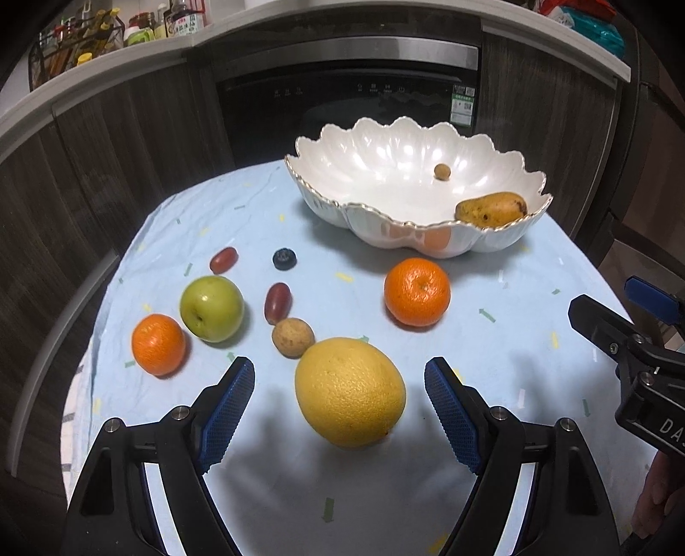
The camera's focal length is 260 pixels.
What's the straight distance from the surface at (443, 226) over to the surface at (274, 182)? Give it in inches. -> 10.8 in
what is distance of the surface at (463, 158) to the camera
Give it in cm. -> 30.8 cm
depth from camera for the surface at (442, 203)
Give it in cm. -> 27.7 cm
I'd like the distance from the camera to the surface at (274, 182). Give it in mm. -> 343 mm
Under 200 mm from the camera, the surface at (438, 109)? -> Nope
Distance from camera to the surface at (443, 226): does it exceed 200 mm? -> Nope
